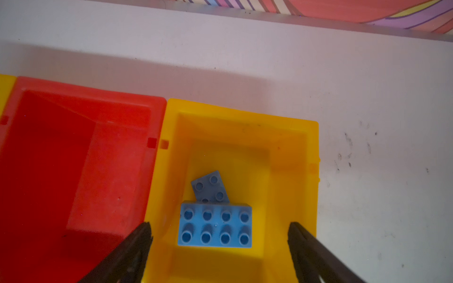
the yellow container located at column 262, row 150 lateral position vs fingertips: 5.5 centimetres right
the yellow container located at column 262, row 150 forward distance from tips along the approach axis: 10.4 centimetres
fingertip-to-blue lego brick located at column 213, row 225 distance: 4.8 centimetres
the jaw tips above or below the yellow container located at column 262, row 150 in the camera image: below
